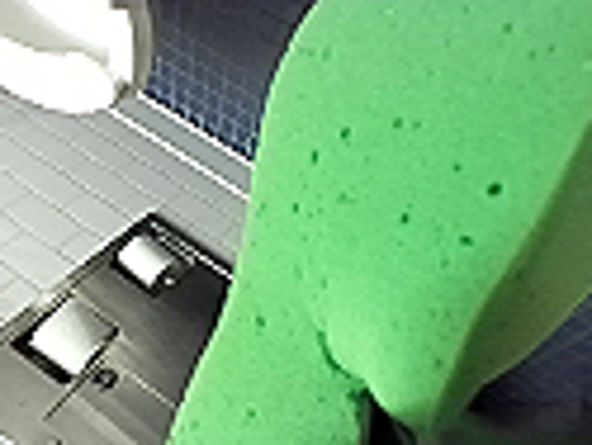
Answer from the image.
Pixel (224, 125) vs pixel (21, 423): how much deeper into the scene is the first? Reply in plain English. by 0.418m
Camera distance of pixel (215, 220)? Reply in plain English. Roughly 1.032m from the viewpoint.
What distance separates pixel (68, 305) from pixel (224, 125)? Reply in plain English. Approximately 0.574m.
